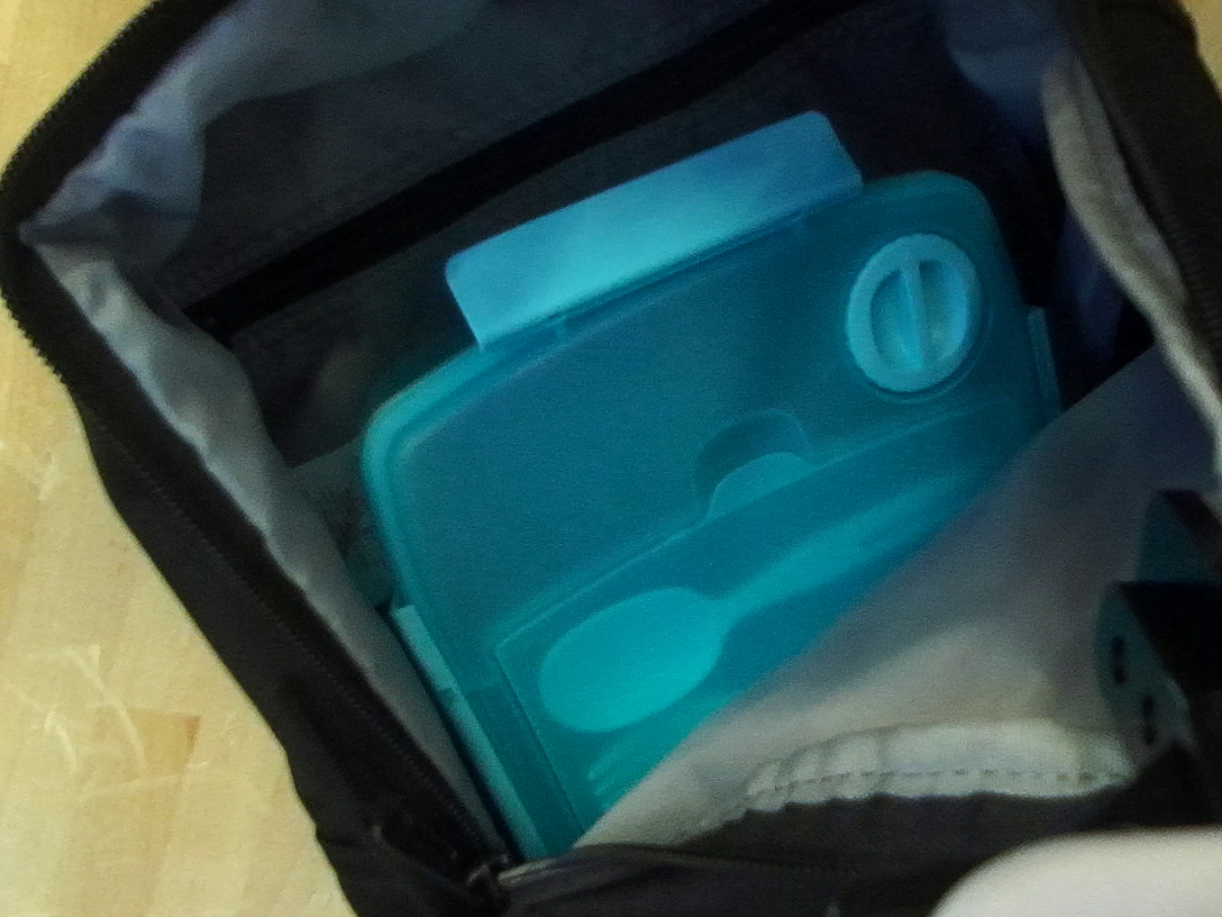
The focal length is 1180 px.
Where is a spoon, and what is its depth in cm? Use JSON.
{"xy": [636, 655], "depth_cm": 32.0}
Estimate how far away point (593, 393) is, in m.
0.291
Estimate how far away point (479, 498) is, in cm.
29.1
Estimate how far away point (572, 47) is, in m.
0.330
